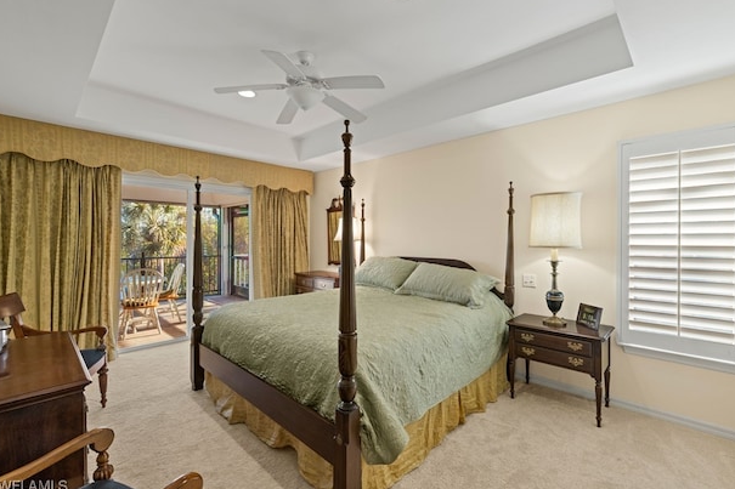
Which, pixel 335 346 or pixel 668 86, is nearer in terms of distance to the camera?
pixel 335 346

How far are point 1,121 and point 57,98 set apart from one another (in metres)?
0.82

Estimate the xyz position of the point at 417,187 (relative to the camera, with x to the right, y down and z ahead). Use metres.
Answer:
(0.60, -0.68, 4.10)

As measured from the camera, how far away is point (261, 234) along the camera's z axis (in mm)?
5014

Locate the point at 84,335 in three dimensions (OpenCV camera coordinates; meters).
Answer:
(-2.91, 0.94, 3.60)

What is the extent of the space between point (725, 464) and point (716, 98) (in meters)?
2.31

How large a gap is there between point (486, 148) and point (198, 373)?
3.40m

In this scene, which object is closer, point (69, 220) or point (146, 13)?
point (146, 13)

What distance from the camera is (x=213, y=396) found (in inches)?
110

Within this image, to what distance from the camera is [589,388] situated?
2814 mm

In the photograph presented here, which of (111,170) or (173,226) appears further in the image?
(173,226)

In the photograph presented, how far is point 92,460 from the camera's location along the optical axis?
2.10 metres

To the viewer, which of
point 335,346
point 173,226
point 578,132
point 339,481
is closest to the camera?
point 339,481

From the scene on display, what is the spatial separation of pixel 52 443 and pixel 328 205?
14.2 ft

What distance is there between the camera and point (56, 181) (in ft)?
11.3

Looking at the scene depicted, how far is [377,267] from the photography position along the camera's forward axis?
3943 mm

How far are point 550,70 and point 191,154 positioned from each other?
3.90 meters

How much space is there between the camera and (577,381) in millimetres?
2877

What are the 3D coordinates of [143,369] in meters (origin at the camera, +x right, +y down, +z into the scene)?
(-2.23, 1.25, 3.48)

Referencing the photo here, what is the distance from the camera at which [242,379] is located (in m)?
2.32

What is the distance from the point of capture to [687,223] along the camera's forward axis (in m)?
2.33

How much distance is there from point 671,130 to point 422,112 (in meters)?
1.93

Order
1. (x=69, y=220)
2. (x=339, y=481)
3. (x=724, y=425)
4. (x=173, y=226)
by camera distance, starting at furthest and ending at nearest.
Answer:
(x=173, y=226) > (x=69, y=220) > (x=724, y=425) > (x=339, y=481)
